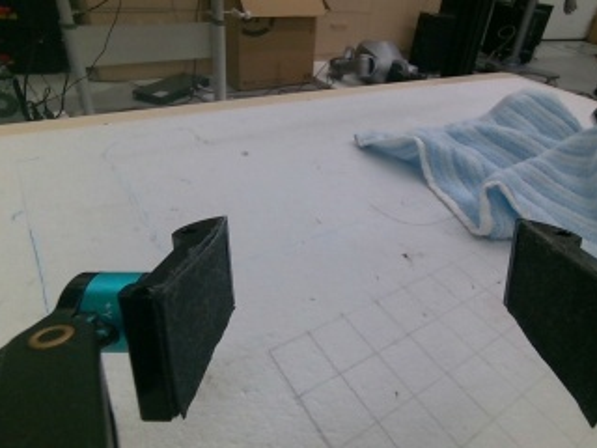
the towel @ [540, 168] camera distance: 10 inches
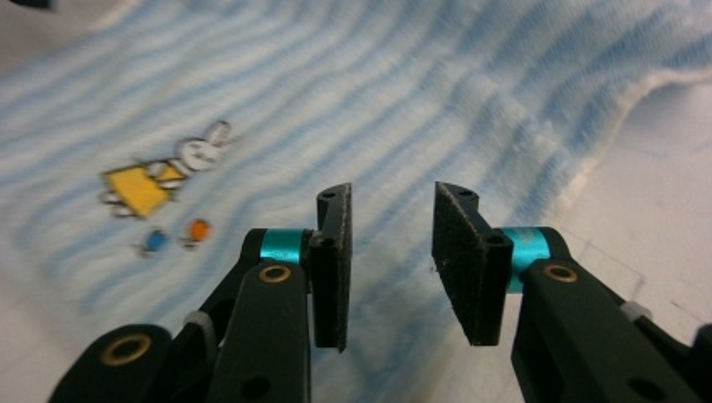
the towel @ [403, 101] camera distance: 7 inches
